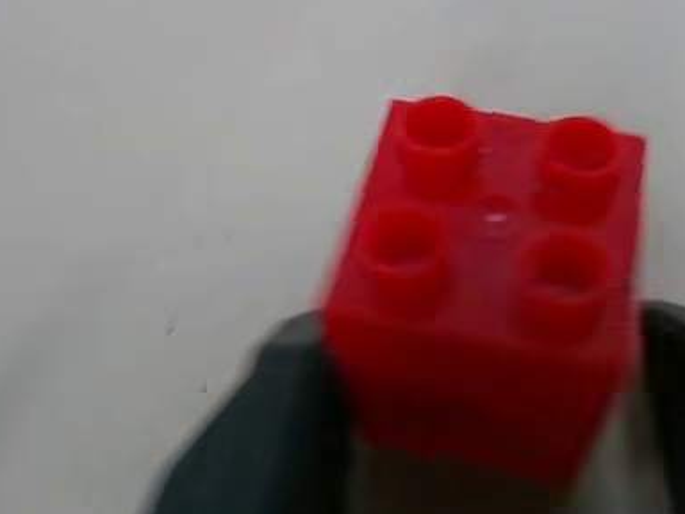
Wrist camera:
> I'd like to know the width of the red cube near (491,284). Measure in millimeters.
32 mm, roughly.
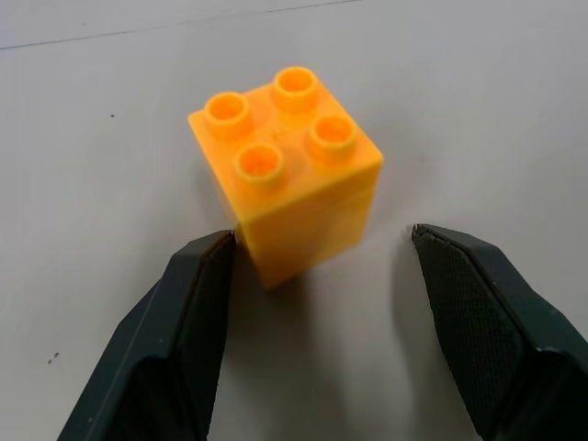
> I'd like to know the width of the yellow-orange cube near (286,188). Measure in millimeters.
33 mm, roughly.
